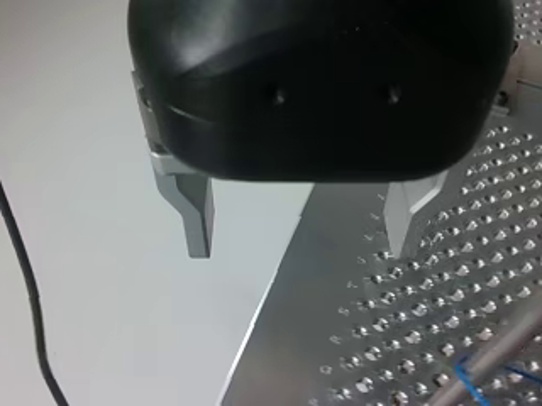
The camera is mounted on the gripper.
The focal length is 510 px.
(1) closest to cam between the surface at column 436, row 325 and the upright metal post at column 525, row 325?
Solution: The upright metal post at column 525, row 325.
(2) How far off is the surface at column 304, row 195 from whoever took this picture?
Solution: Approx. 38.0 cm.
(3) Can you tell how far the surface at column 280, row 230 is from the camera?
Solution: Approx. 35.9 cm.
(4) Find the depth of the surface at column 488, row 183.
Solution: Approx. 39.3 cm.
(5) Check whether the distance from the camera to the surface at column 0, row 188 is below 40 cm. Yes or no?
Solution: Yes.
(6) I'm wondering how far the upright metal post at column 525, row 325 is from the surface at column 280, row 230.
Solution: Approx. 19.1 cm.
